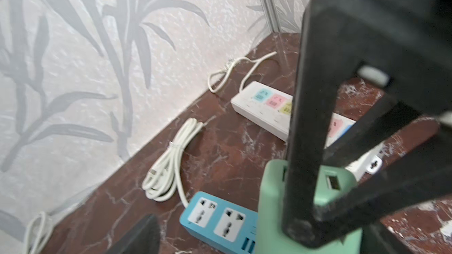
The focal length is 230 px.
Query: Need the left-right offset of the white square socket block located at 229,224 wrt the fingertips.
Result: left: 3.6 cm
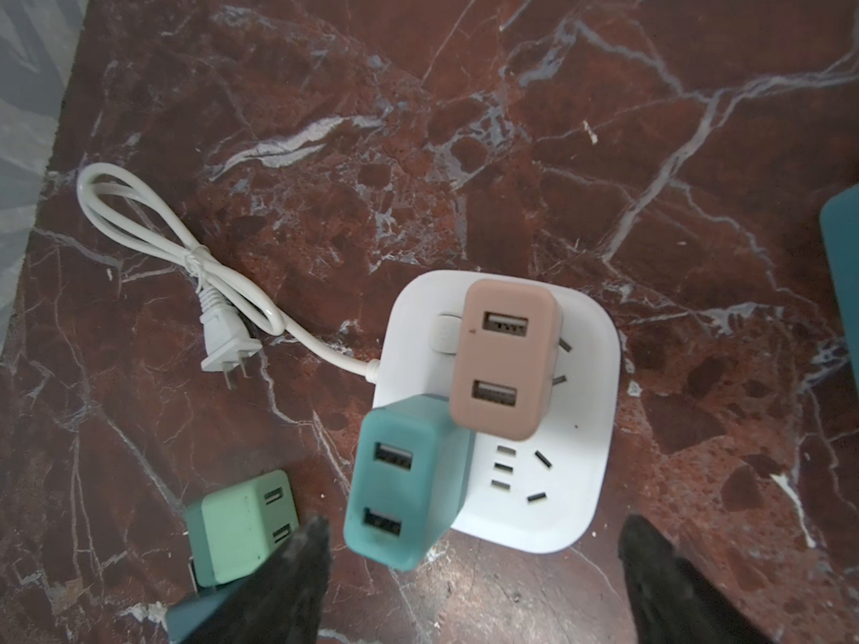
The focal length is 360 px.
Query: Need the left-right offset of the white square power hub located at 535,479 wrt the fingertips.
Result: right: 2.7 cm
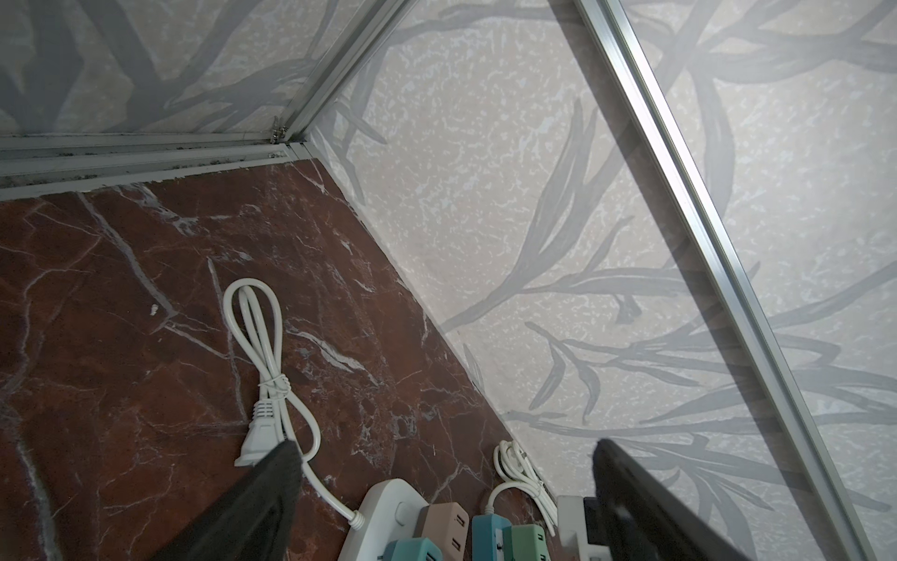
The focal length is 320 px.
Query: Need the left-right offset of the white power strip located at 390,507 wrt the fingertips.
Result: left: 5.1 cm
